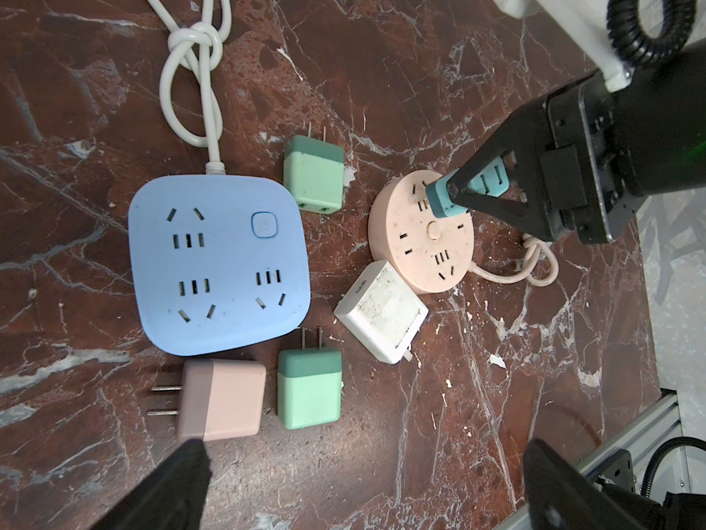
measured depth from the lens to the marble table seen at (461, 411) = 32.3 centimeters
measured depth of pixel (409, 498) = 28.6 centimeters
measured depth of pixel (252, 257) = 21.2 centimeters
